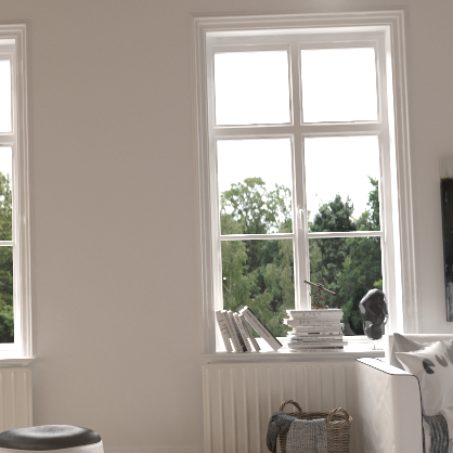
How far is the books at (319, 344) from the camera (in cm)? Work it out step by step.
Edge pixels: (285, 343), (345, 344)
True size ≈ 34.0 cm
Size in pixels = sqrt((345 - 285)^2 + (344 - 343)^2) = 60 px
Focal length ≈ 960 px
Depth = focal length * true size / size in pixels = 960 * 34.0 / 60 = 544.0 cm
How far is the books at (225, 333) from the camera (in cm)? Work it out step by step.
Edge pixels: (218, 310), (229, 352)
True size ≈ 24.9 cm
Size in pixels = sqrt((229 - 218)^2 + (352 - 310)^2) = 43 px
Depth = focal length * true size / size in pixels = 960 * 24.9 / 43 = 555.9 cm
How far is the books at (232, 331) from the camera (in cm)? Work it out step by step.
Edge pixels: (227, 310), (239, 352)
True size ≈ 25.0 cm
Size in pixels = sqrt((239 - 227)^2 + (352 - 310)^2) = 44 px
Depth = focal length * true size / size in pixels = 960 * 25.0 / 44 = 545.5 cm
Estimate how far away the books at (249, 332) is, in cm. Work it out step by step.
Edge pixels: (240, 312), (258, 352)
True size ≈ 24.7 cm
Size in pixels = sqrt((258 - 240)^2 + (352 - 312)^2) = 44 px
Depth = focal length * true size / size in pixels = 960 * 24.7 / 44 = 538.9 cm
